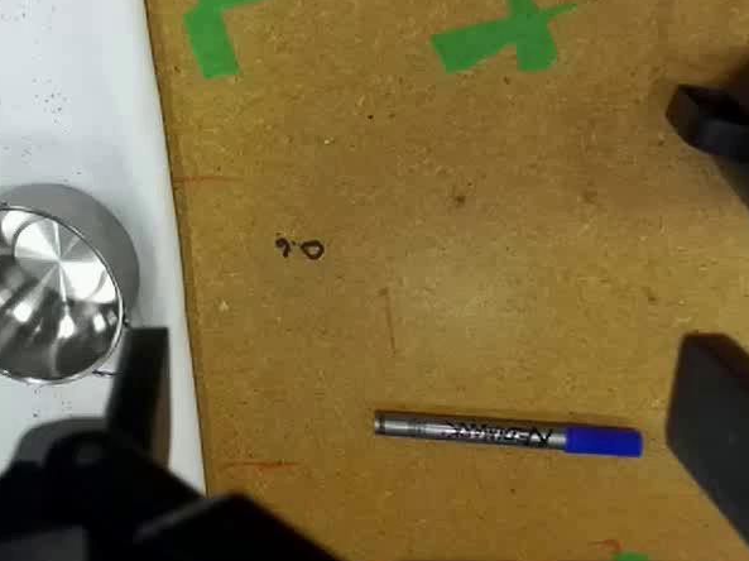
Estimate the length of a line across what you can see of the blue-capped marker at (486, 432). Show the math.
Actual span ≈ 16.3 cm
Endpoints: (373, 424), (643, 443)
Span in pixels = √((643 - 373)² + (443 - 424)²) = 271 px
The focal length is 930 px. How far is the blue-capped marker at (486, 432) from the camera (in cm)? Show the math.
Distance from the camera = focal length · actual span / span in pixels = 930 · 16.3 / 271 = 55.9 cm
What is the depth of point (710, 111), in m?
0.424
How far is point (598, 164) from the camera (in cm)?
51.7
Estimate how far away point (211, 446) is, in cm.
64.0
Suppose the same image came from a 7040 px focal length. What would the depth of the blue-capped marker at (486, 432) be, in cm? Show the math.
Distance from the camera = focal length · actual span / span in pixels = 7040 · 16.3 / 271 = 423.4 cm
